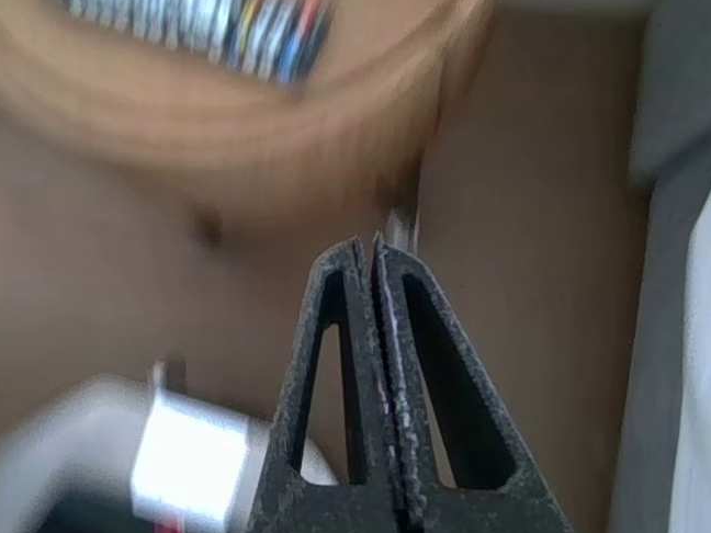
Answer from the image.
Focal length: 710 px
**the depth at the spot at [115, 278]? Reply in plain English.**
Its depth is about 38.5 inches.

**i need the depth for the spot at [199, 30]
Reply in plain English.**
The spot at [199, 30] sits about 18.1 inches away.

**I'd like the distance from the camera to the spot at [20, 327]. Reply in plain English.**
It's 38.6 inches away.

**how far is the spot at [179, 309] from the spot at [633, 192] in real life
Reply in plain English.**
I'd say 24.9 inches.

